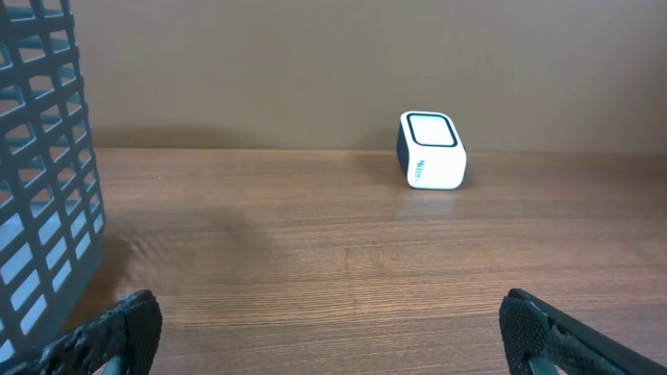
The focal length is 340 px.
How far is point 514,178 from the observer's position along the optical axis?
1.921 ft

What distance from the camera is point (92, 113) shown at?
1.836 feet

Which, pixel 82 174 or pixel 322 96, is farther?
pixel 322 96

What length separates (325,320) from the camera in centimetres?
30.2

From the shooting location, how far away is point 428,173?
0.51m

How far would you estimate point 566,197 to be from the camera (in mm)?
537

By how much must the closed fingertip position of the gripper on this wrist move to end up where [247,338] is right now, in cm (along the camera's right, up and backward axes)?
(-7.2, -9.1, -18.6)

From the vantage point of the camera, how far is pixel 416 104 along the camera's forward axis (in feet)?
2.03

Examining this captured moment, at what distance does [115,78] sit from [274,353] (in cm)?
50.9

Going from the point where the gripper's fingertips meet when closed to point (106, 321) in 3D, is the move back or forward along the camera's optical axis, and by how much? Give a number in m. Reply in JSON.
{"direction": "back", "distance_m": 0.022}

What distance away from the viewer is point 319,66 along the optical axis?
0.56 m

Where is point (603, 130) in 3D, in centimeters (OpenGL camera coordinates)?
(55.7, 11.9, -69.2)

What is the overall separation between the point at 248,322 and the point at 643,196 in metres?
0.66

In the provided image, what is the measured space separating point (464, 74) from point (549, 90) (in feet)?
0.59

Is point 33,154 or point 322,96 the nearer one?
point 33,154

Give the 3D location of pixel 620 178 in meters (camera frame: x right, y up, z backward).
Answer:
(0.528, 0.018, -0.617)

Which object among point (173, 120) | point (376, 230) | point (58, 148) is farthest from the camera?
point (173, 120)

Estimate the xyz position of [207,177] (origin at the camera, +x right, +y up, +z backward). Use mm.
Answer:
(-192, 16, -512)

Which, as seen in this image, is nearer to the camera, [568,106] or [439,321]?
[439,321]

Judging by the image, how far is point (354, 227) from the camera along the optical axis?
1.403ft

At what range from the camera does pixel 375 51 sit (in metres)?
0.56

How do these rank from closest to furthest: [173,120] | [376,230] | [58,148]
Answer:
1. [58,148]
2. [376,230]
3. [173,120]

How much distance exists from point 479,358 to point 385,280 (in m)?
0.11

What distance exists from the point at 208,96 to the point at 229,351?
43.4cm

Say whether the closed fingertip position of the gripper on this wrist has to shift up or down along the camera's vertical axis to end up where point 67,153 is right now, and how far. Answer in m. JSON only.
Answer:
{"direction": "up", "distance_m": 0.061}

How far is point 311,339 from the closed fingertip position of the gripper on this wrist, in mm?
211

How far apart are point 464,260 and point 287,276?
0.20 metres
